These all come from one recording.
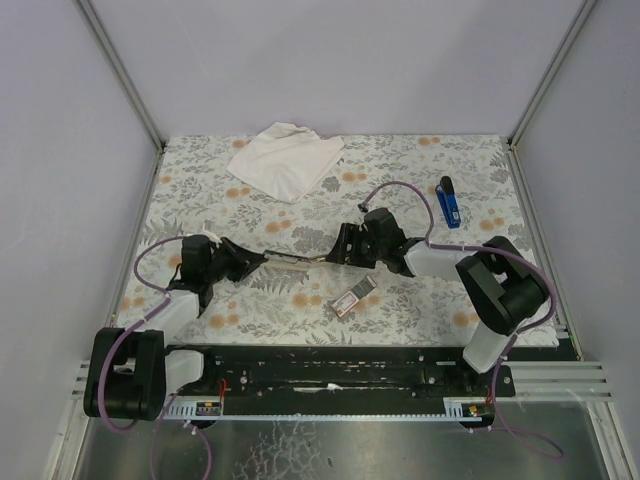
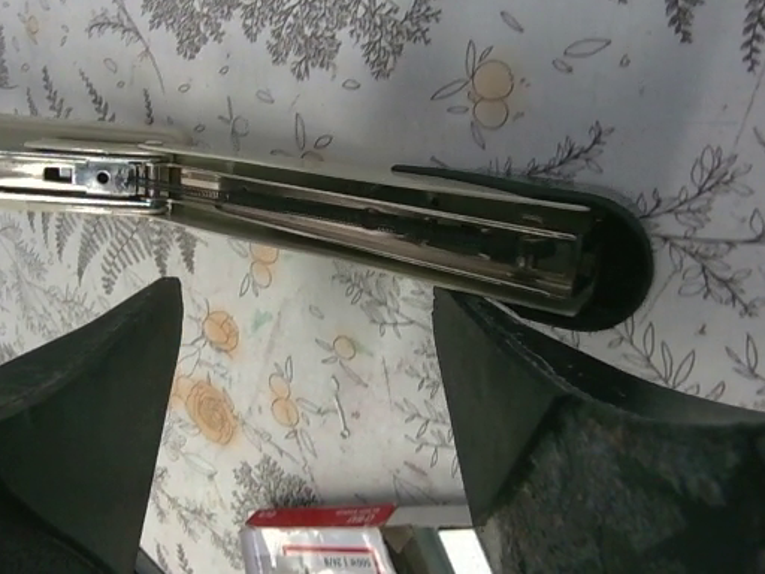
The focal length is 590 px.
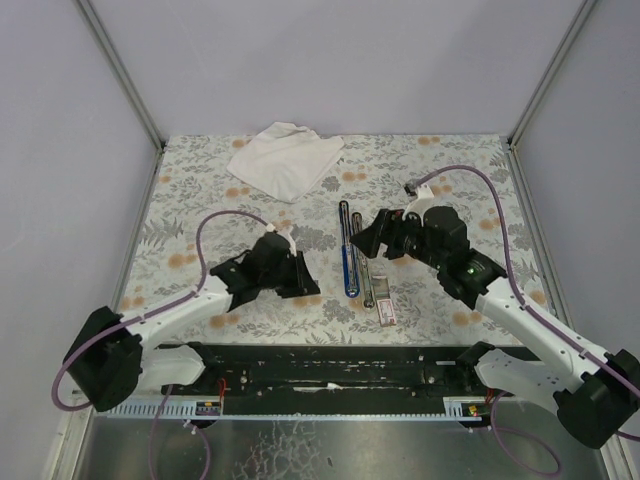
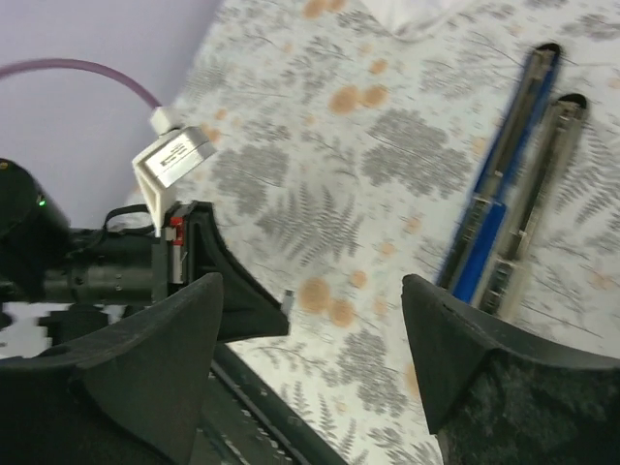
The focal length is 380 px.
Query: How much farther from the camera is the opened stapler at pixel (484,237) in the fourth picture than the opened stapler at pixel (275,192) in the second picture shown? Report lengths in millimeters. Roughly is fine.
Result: 161 millimeters
